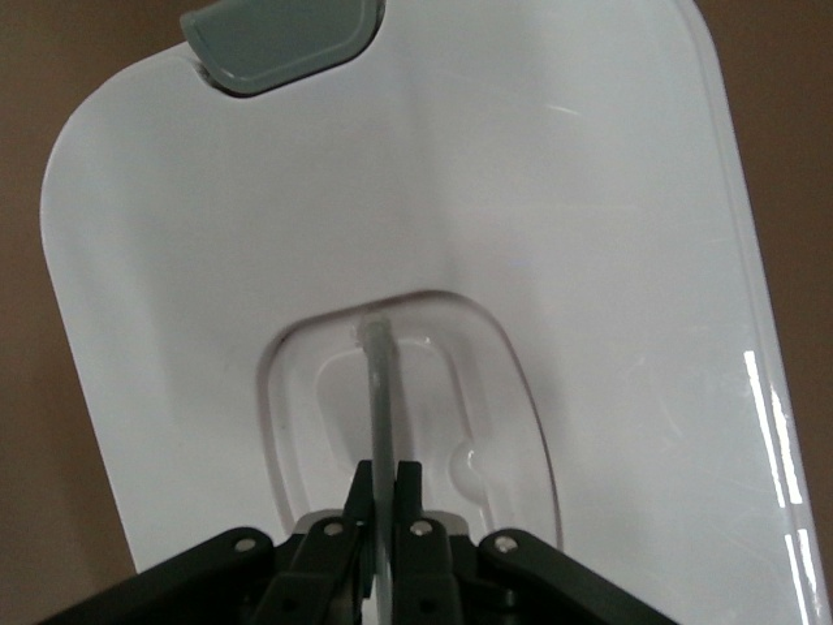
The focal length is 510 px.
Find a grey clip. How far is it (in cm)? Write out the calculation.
Position in the image: (255, 46)
Edge pixels: (191, 48), (365, 48)
Apparent size = 365 - 191 = 174 px
True size ≈ 5.4 cm
Distance from the camera = focal length × true size / apparent size = 510 × 5.4 / 174 = 15.8 cm
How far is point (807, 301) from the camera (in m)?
0.146
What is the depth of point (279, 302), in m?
0.167
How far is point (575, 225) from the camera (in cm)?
14.5
